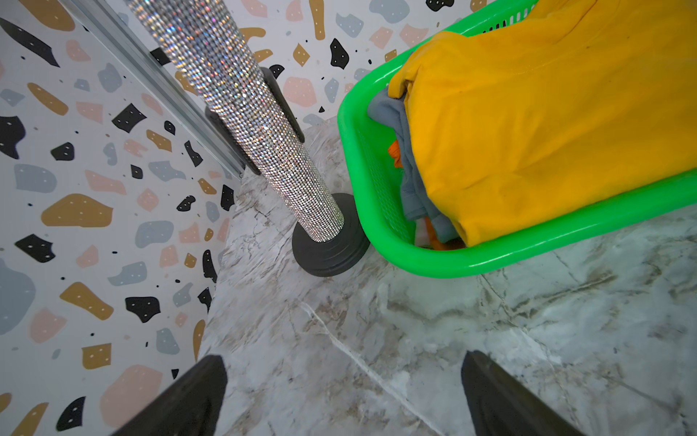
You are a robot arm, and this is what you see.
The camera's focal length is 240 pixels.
**Camera-to-glittering microphone at pixel (244, 113) range? Report lengths in cm. Round it. Number only.**
14

**between the spot at (509, 366) and the spot at (129, 94) which is further from camera**
spot at (129, 94)

**For the yellow shirt at pixel (546, 124) and the spot at (176, 24), whose distance to the camera is larger?**
yellow shirt at pixel (546, 124)

**How much farther away does the spot at (395, 314) sit than the spot at (595, 161)? Report lengths in cm. Round it. Number only.**
10

